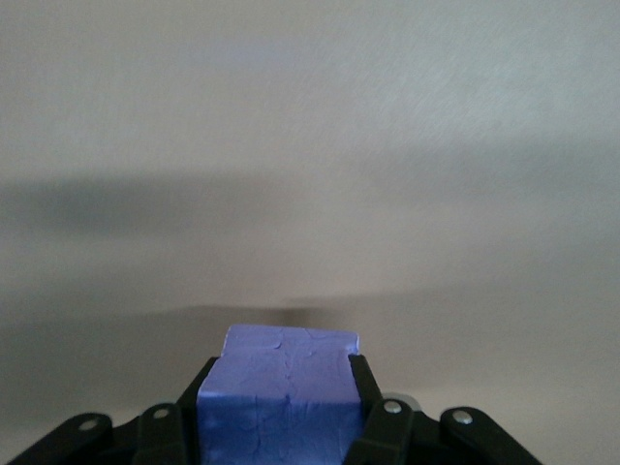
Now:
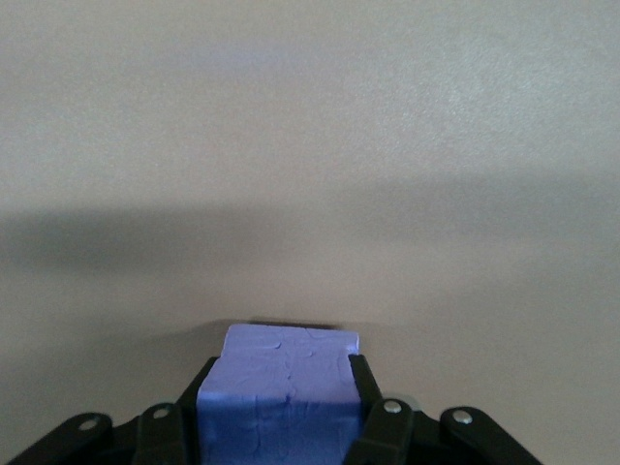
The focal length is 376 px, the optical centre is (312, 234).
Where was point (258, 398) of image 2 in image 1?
moved
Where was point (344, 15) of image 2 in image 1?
[239, 158]
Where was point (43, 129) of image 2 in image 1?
out of view
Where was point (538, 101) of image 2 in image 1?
[406, 223]
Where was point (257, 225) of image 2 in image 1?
[176, 323]
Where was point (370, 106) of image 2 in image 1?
[265, 229]
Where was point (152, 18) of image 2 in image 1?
[78, 163]
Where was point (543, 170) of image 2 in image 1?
[413, 277]
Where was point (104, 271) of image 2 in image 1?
[50, 361]
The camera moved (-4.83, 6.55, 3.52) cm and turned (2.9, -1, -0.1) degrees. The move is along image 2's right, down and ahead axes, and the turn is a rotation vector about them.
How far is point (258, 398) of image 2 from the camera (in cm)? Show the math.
Match in image 1: it moved, so can't triangulate
Depth by eye ≈ 12.1 cm
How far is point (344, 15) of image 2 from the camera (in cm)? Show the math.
Match in image 1: (239, 158)
Lens distortion: small
With the camera's turn undone = (239, 158) rotated by (-2.9, 1, 0.1) degrees = (247, 178)
Shift in y = 178 − 15 = 163 px
Pixels from centre = 178 − 234 = -56 px
Depth = (focal length × move down − pixels from centre × move ahead) / shift = (376 × 6.55 − (-56) × 3.52) / 163 = (2462.8 − (-197.12)) / 163 = 2659.92 / 163 = 16.3 cm
